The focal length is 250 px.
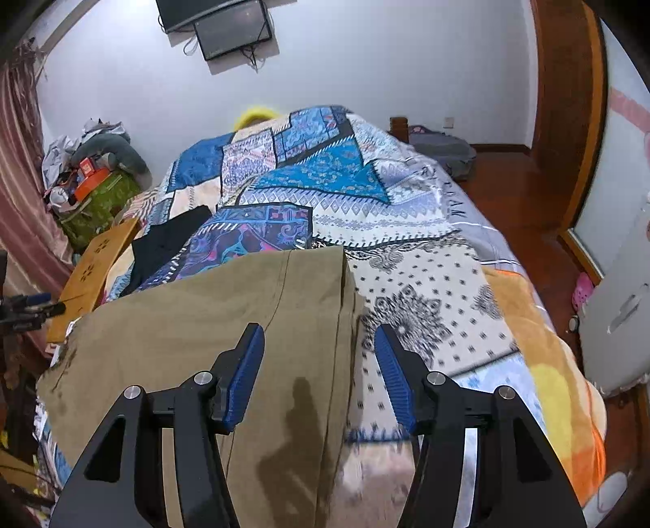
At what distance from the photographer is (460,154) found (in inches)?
45.75

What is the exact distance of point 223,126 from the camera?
4.250 ft

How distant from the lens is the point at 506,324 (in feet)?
0.699

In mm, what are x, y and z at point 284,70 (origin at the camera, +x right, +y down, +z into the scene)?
(-194, -1131, 1083)

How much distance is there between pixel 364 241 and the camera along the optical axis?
374 mm

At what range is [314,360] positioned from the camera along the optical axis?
0.190 m

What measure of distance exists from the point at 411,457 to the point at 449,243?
27.1 centimetres

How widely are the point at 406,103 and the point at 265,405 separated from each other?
5.603 feet

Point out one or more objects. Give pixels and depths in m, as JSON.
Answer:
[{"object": "pants", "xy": [211, 325], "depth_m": 0.215}]

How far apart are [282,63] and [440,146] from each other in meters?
1.012

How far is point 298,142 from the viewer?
627 mm

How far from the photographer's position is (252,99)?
1.197 m

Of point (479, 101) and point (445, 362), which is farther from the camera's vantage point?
point (479, 101)

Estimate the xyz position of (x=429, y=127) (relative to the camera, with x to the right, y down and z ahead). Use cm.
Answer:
(75.6, -96.9, 139.2)

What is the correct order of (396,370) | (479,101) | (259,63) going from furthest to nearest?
1. (479,101)
2. (259,63)
3. (396,370)

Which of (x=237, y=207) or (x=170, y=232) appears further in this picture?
(x=170, y=232)

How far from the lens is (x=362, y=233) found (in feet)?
1.262

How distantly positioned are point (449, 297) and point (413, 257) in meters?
0.086
